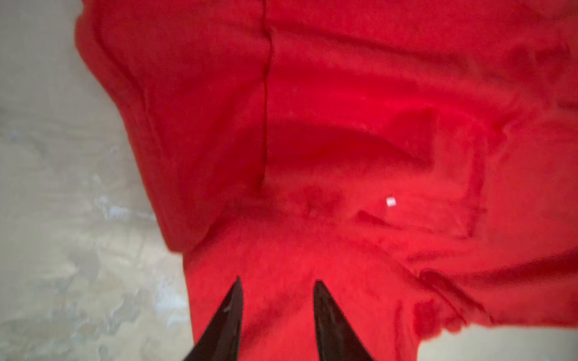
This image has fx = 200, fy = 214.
Query: So is the red cloth at (x=298, y=110) left of the fingers, or right of them? Reply in plain English.
Result: Right.
Query: Going 100 mm along the direction the fingers point: short of the red cloth at (x=298, y=110) still? (yes/no)
Result: No
